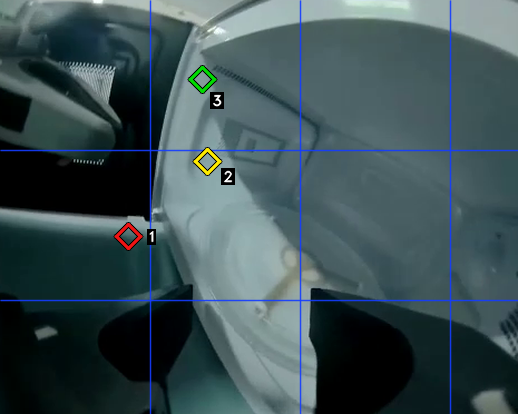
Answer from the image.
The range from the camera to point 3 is 14 cm.
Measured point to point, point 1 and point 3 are 20 cm apart.
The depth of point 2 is 22 cm.
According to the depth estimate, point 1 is 18 cm from the camera.
